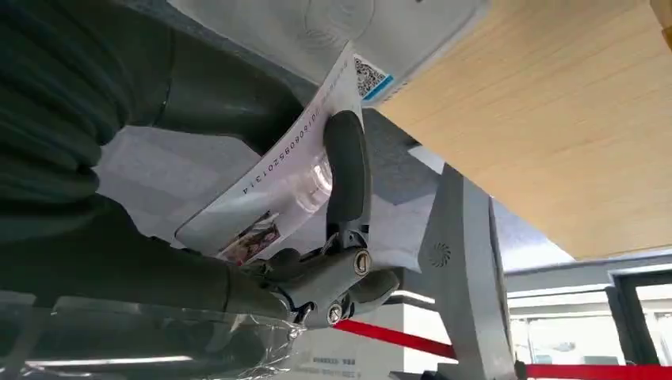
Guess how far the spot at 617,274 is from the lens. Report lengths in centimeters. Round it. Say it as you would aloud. Two hundred eighty-two centimetres
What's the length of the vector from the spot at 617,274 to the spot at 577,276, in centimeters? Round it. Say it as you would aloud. Twenty-nine centimetres
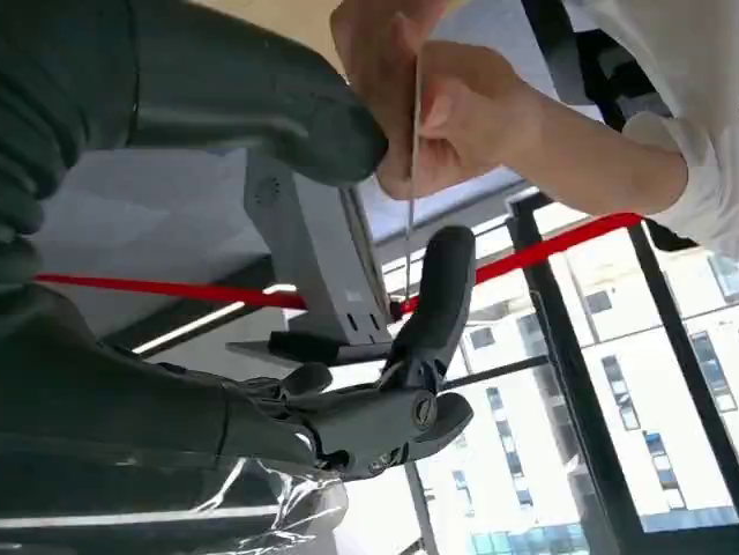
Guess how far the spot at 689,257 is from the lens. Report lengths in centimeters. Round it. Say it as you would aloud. Two hundred ninety-seven centimetres
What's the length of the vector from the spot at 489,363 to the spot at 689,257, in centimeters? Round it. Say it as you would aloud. One hundred fifty centimetres
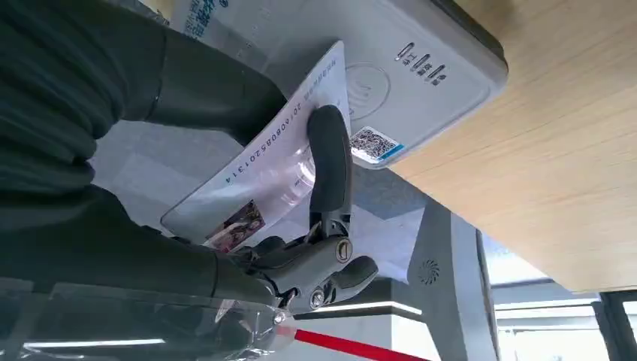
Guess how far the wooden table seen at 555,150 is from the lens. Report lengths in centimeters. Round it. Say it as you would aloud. Nineteen centimetres
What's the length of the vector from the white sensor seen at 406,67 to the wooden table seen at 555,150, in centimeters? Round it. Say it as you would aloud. Fourteen centimetres
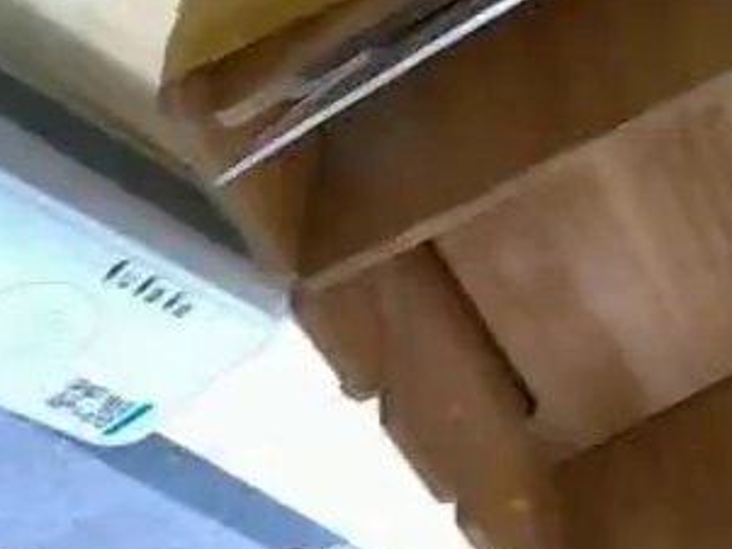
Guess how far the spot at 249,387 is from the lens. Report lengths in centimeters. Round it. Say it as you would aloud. Thirty-three centimetres
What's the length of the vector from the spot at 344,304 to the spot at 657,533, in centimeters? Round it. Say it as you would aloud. Eight centimetres
